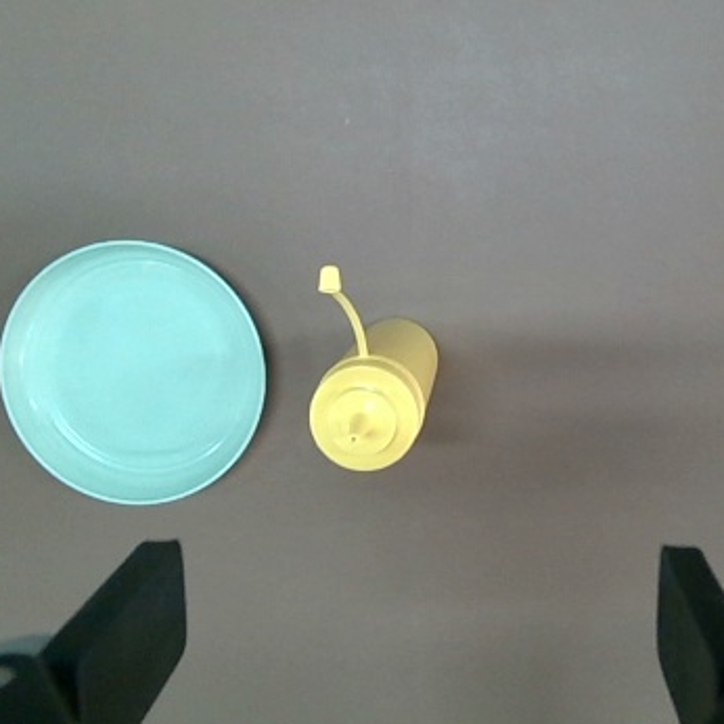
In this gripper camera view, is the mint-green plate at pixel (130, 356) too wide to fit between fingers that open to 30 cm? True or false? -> False.
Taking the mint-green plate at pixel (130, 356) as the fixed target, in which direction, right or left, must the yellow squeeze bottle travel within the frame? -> Left.
